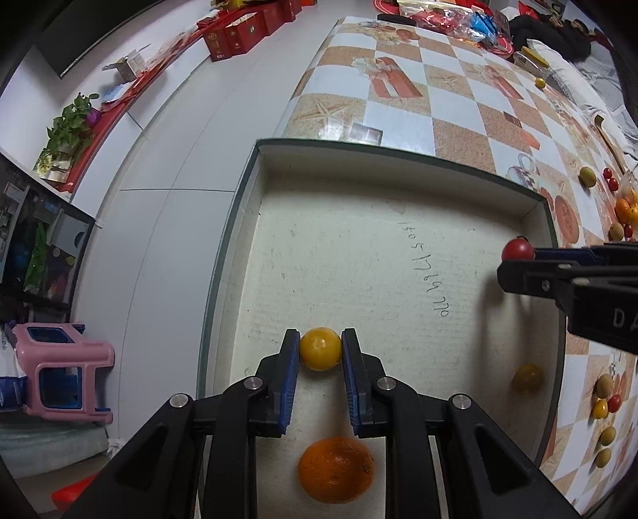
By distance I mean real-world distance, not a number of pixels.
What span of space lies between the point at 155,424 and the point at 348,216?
14.4 centimetres

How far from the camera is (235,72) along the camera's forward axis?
1088mm

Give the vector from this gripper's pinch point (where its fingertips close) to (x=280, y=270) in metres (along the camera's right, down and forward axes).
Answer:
(-0.024, -0.036, 0.013)

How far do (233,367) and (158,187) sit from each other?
1101mm

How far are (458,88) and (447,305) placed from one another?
0.864ft

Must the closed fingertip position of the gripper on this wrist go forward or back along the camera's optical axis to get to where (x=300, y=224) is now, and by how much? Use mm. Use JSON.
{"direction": "forward", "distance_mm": 20}

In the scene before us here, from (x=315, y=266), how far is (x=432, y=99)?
0.218 metres

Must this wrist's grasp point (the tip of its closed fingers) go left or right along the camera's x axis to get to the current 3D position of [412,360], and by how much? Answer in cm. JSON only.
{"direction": "right", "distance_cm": 5.2}

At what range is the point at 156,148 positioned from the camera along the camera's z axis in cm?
95.6

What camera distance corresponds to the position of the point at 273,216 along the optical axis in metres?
0.153

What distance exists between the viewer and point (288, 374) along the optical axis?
0.272 ft

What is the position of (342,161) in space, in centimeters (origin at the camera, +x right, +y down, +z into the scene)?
(1.3, -6.8, 14.0)

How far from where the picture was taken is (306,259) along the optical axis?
0.145 meters

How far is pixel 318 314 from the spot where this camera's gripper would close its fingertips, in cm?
1.3

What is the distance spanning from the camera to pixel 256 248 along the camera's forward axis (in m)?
0.149

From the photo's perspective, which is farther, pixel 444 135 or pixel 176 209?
pixel 176 209

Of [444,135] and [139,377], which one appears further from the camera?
[139,377]

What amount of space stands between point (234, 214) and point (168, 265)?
33.06 inches

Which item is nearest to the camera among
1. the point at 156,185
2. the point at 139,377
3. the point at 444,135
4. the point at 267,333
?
the point at 267,333

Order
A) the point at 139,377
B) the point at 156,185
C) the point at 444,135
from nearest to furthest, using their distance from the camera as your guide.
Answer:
1. the point at 444,135
2. the point at 139,377
3. the point at 156,185

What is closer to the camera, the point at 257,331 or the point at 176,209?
the point at 257,331

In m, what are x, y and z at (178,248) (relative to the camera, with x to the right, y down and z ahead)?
(-0.525, -0.087, 0.794)

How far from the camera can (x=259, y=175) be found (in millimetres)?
142

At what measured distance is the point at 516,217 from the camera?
149 millimetres

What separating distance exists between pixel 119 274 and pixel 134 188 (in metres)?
0.438

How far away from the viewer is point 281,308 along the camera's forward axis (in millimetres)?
138

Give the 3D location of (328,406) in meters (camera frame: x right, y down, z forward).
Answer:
(0.004, 0.074, 0.123)
